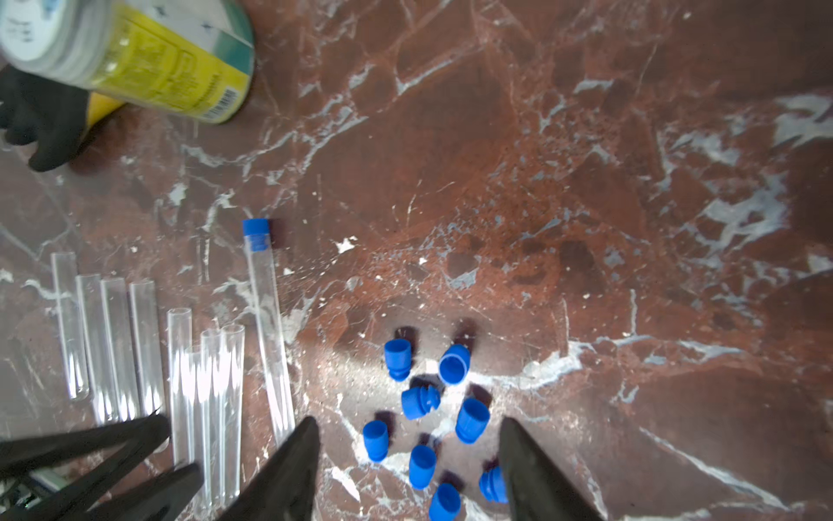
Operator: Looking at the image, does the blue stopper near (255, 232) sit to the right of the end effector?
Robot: no
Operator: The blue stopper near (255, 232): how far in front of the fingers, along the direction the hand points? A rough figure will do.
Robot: about 12 centimetres
